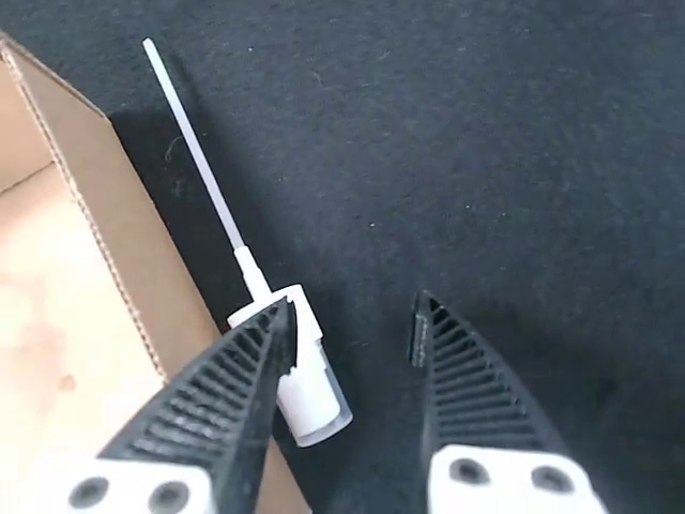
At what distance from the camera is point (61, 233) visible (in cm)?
17.6

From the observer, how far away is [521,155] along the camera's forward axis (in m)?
0.164

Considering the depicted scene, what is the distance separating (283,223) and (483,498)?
11.8 centimetres

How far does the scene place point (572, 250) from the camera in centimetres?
15.6

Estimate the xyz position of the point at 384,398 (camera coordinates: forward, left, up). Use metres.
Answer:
(0.164, -0.016, -0.050)

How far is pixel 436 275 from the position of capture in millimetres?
163

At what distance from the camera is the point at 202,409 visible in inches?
3.69

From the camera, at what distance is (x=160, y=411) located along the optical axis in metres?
0.093

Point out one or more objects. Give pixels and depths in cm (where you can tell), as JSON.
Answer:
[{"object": "black table", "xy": [514, 140], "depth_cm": 16.5}, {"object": "cardboard box", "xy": [119, 246]}]

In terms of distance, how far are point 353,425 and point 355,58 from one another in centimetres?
12.9

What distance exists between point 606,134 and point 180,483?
159 mm

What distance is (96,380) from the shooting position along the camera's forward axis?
0.559ft

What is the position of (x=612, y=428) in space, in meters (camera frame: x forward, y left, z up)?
(0.145, -0.082, -0.053)

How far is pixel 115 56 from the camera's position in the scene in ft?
0.625

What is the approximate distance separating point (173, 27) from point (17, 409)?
0.499ft
